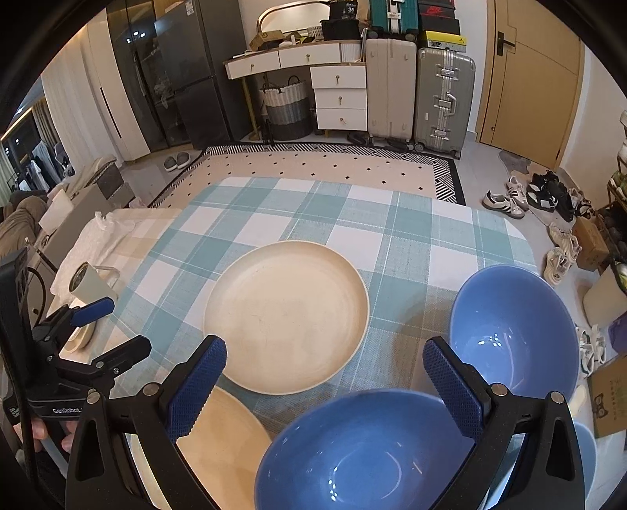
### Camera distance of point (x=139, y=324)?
Somewhere near 27.3 cm.

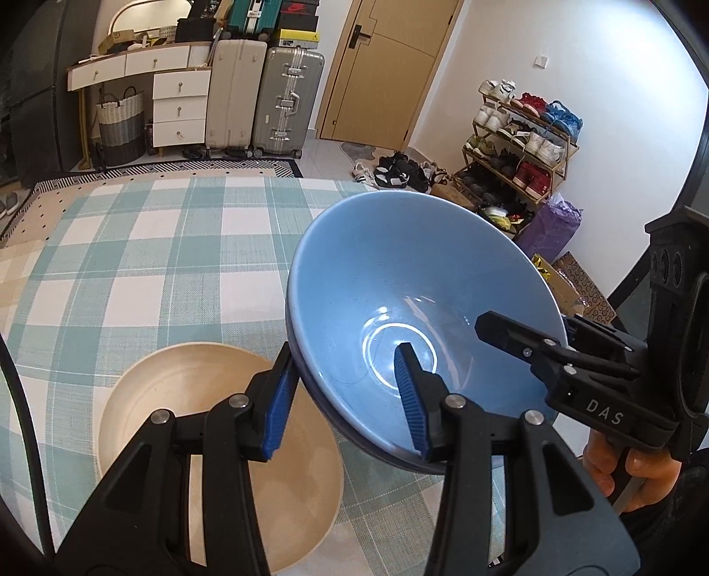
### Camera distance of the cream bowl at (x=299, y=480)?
Somewhere near 16.9 cm.

